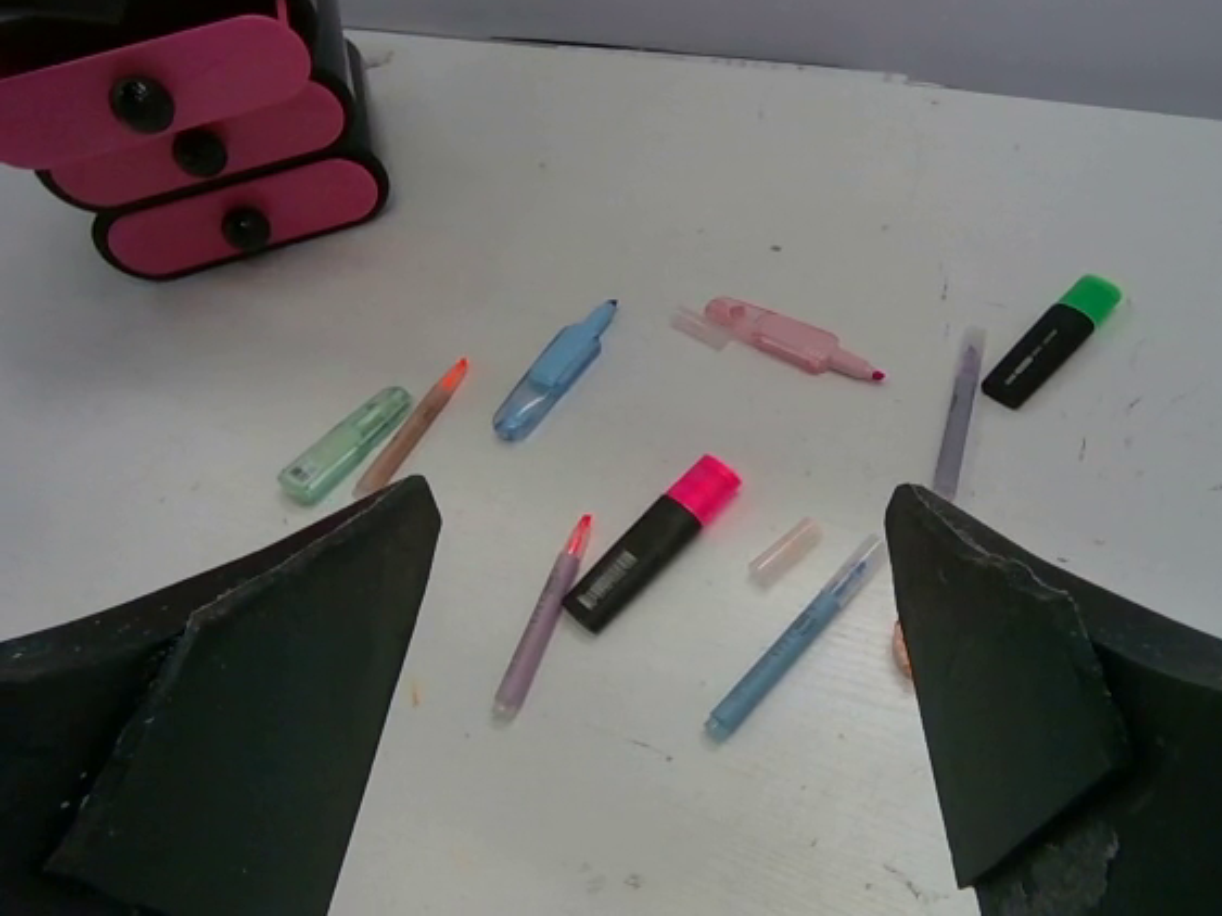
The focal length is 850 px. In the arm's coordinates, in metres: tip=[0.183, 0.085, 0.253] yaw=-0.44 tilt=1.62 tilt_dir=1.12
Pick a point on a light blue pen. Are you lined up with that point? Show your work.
Light blue pen: at (726, 719)
Going straight down, the gripper lands at: (747, 863)
Error right in the picture ≈ -0.007 m
Error up in the picture ≈ 0.054 m
Picture right, in the arm's axes = (cos(yaw), sin(yaw)) = (cos(-0.44), sin(-0.44)) = (0.905, -0.426)
Picture up, in the arm's axes = (-sin(yaw), cos(yaw)) = (0.426, 0.905)
Move = error right * picture right + error up * picture up = -0.007 * (0.905, -0.426) + 0.054 * (0.426, 0.905) = (0.017, 0.052) m
Goal = tip + move = (0.183, 0.085) + (0.017, 0.052) = (0.200, 0.137) m
Distance to move = sqrt(0.017^2 + 0.052^2) = 0.055 m
Lined up (within 0.02 m)? 0.055 >= 0.02, so no
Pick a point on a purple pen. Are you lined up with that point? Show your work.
Purple pen: at (537, 632)
Going straight down, the gripper lands at: (747, 863)
Error right in the picture ≈ -0.093 m
Error up in the picture ≈ 0.099 m
Picture right, in the arm's axes = (cos(yaw), sin(yaw)) = (cos(-0.44), sin(-0.44)) = (0.905, -0.426)
Picture up, in the arm's axes = (-sin(yaw), cos(yaw)) = (0.426, 0.905)
Move = error right * picture right + error up * picture up = -0.093 * (0.905, -0.426) + 0.099 * (0.426, 0.905) = (-0.042, 0.129) m
Goal = tip + move = (0.183, 0.085) + (-0.042, 0.129) = (0.141, 0.214) m
Distance to move = sqrt((-0.042)^2 + 0.129^2) = 0.136 m
Lined up (within 0.02 m)? 0.136 >= 0.02, so no
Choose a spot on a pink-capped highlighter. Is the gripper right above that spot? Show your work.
Pink-capped highlighter: at (788, 339)
Going straight down, the gripper lands at: (747, 863)
Error right in the picture ≈ 0.036 m
Error up in the picture ≈ 0.271 m
Picture right, in the arm's axes = (cos(yaw), sin(yaw)) = (cos(-0.44), sin(-0.44)) = (0.905, -0.426)
Picture up, in the arm's axes = (-sin(yaw), cos(yaw)) = (0.426, 0.905)
Move = error right * picture right + error up * picture up = 0.036 * (0.905, -0.426) + 0.271 * (0.426, 0.905) = (0.148, 0.230) m
Goal = tip + move = (0.183, 0.085) + (0.148, 0.230) = (0.331, 0.315) m
Distance to move = sqrt(0.148^2 + 0.230^2) = 0.274 m
Lined up (within 0.02 m)? 0.274 >= 0.02, so no
